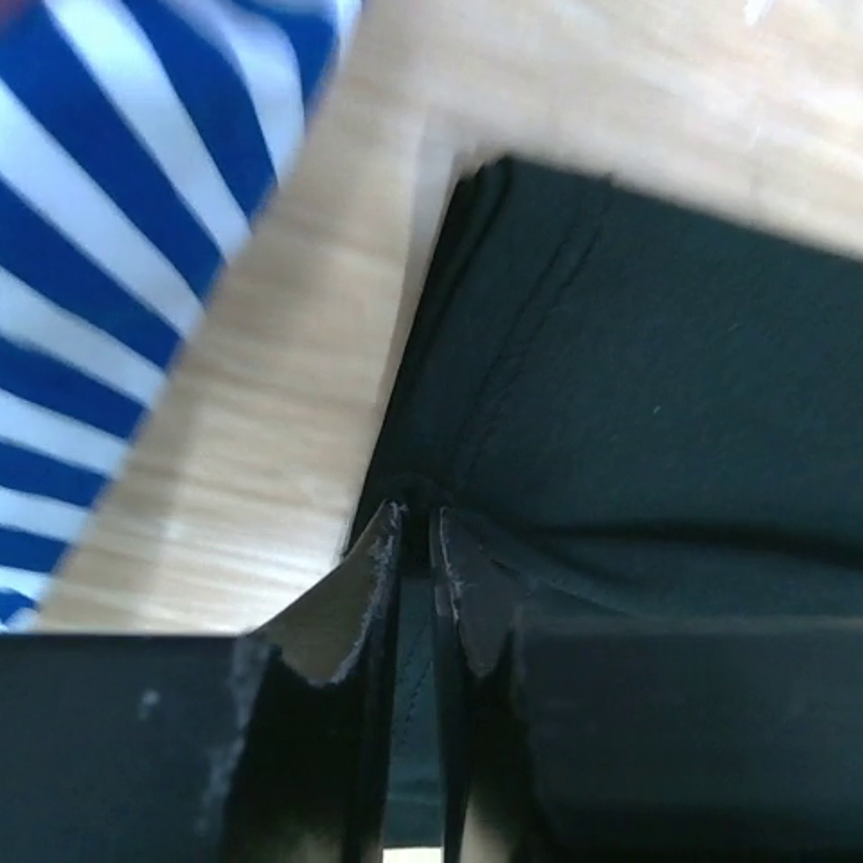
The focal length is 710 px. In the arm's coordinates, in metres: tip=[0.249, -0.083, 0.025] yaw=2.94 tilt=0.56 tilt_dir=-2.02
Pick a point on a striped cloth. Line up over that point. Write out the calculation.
Striped cloth: at (67, 171)
Going straight down, the gripper lands at: (408, 490)
Offset right in the picture ~ -0.037 m
Offset up in the picture ~ 0.068 m
Picture right, in the arm's axes = (cos(yaw), sin(yaw)) = (cos(2.94), sin(2.94)) = (-0.980, 0.200)
Picture up, in the arm's axes = (-sin(yaw), cos(yaw)) = (-0.200, -0.980)
Move = offset right * picture right + offset up * picture up = -0.037 * (-0.980, 0.200) + 0.068 * (-0.200, -0.980) = (0.023, -0.074) m
Target = tip + move = (0.249, -0.083) + (0.023, -0.074) = (0.272, -0.157) m
Length of the move = sqrt(0.023**2 + (-0.074)**2) = 0.077 m
Lined up already (within 0.02 m)? 0.077 >= 0.02, so no
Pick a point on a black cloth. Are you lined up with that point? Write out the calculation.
Black cloth: at (678, 412)
Going straight down, the gripper lands at: (408, 490)
Offset right in the picture ~ 0.065 m
Offset up in the picture ~ 0.016 m
Picture right, in the arm's axes = (cos(yaw), sin(yaw)) = (cos(2.94), sin(2.94)) = (-0.980, 0.200)
Picture up, in the arm's axes = (-sin(yaw), cos(yaw)) = (-0.200, -0.980)
Move = offset right * picture right + offset up * picture up = 0.065 * (-0.980, 0.200) + 0.016 * (-0.200, -0.980) = (-0.067, -0.003) m
Target = tip + move = (0.249, -0.083) + (-0.067, -0.003) = (0.182, -0.086) m
Length of the move = sqrt((-0.067)**2 + (-0.003)**2) = 0.067 m
Lined up (within 0.02 m)? 0.067 >= 0.02, so no
